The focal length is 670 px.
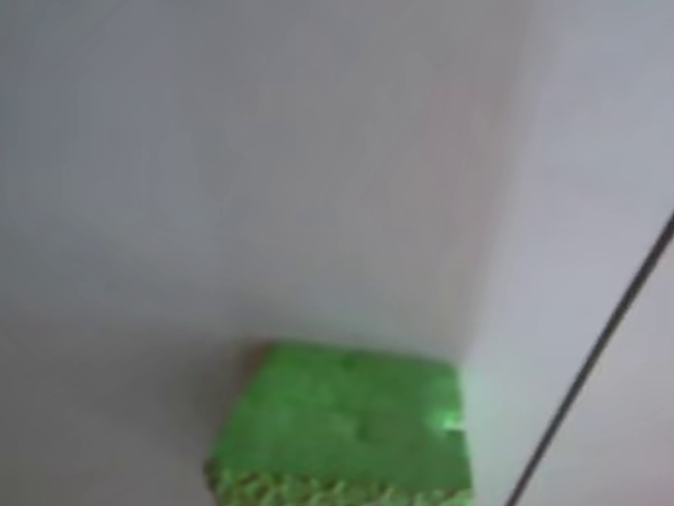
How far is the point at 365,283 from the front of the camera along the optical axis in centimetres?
10.1

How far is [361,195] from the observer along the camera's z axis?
96mm

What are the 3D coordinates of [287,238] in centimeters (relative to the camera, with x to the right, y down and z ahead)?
(-0.7, -0.2, 10.0)

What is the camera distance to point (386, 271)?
10.0 centimetres

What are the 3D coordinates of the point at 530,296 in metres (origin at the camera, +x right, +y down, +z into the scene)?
(0.028, 0.006, 0.097)

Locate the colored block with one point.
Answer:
(345, 497)

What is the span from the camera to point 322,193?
9.7cm

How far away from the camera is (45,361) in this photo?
4.56 inches

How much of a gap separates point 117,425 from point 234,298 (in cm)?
3.3

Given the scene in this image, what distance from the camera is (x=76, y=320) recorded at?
0.366ft

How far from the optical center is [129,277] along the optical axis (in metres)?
0.107

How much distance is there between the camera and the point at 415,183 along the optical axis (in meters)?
0.094
